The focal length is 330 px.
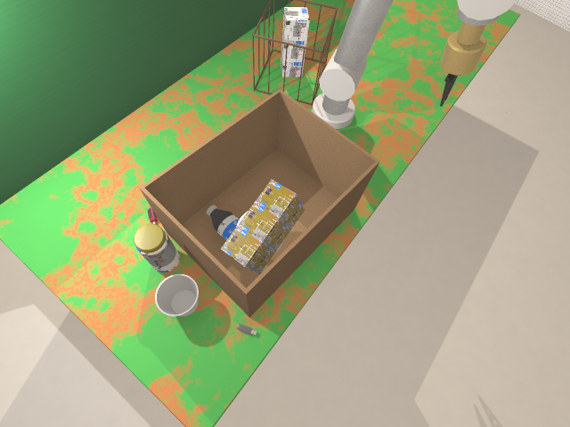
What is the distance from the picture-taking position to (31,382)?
3.922ft

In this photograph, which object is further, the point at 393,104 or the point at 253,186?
the point at 393,104

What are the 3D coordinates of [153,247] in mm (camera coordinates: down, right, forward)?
(70, -266, 668)

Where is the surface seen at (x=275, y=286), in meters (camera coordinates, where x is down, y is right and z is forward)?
(0.167, -0.021, 0.748)

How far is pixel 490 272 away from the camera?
151.1 centimetres

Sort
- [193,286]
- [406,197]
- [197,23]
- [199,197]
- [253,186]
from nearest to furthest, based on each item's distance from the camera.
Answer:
1. [193,286]
2. [199,197]
3. [253,186]
4. [197,23]
5. [406,197]

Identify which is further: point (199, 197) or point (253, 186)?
point (253, 186)

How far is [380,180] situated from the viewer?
0.958 m

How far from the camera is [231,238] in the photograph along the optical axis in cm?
63.5

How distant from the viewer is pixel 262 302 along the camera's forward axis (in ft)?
2.471

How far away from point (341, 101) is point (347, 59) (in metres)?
0.144

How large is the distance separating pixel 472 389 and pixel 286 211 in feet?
3.905

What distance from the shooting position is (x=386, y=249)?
153.1 centimetres

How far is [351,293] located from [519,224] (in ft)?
3.129

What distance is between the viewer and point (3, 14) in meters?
0.628

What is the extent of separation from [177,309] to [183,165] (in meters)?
0.327

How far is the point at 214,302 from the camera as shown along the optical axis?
76.7cm
